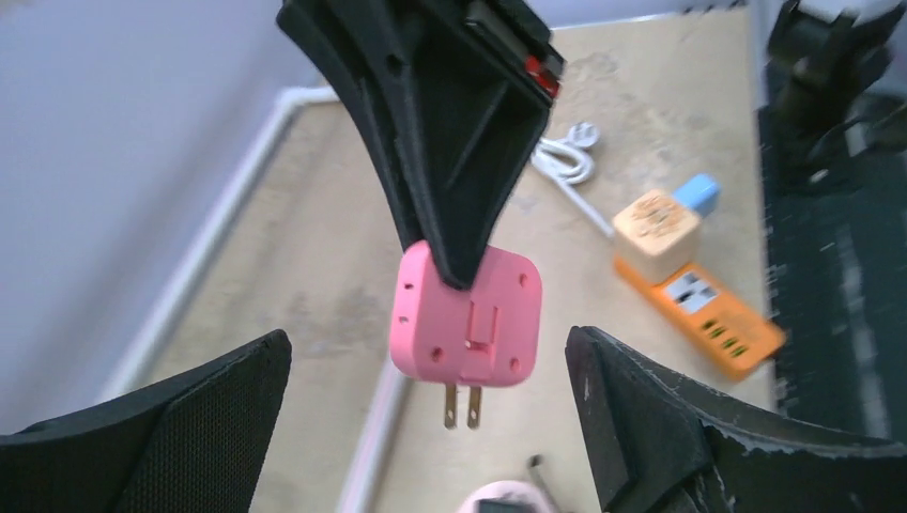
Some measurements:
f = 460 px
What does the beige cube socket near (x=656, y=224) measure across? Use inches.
3 inches
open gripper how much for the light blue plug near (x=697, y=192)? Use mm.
35 millimeters
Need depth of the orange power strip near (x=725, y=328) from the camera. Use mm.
391 millimeters
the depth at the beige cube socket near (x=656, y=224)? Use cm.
40 centimeters
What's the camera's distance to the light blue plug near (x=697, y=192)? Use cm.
41 centimeters
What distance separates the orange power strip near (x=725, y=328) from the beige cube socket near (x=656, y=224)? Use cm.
11 centimeters
